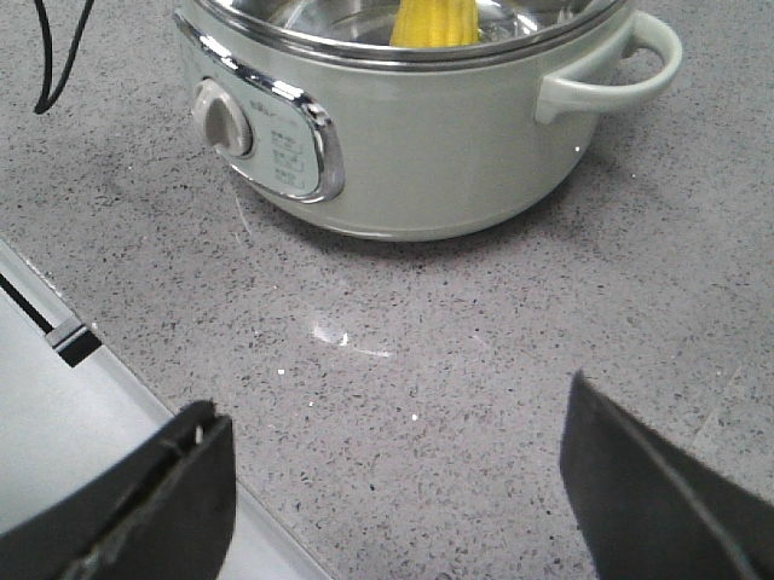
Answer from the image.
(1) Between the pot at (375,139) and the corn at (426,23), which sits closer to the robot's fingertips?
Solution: The pot
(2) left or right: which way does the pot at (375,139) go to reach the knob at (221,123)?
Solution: Left
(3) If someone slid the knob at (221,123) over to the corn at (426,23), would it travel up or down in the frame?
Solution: Up
